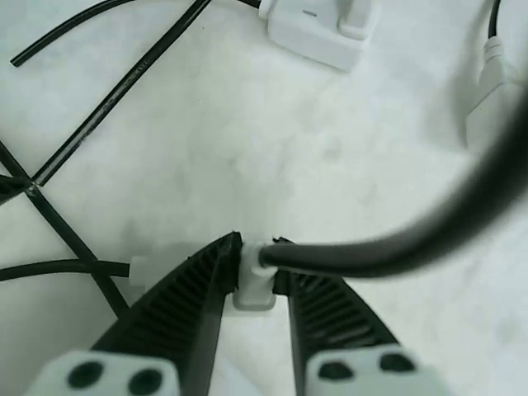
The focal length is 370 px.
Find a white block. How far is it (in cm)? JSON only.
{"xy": [313, 34], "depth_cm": 16.8}
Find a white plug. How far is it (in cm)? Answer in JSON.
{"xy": [253, 285], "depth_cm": 12.0}
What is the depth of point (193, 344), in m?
0.09
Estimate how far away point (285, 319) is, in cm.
15.1
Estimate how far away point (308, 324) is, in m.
0.09
